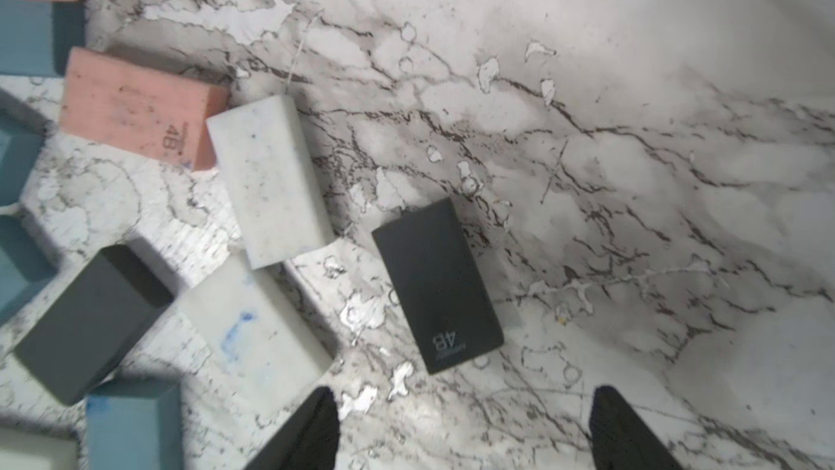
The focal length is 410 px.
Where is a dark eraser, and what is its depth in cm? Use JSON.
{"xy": [99, 317], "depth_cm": 12.6}
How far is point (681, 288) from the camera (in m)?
0.126
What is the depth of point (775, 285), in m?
0.124
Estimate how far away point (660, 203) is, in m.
0.125
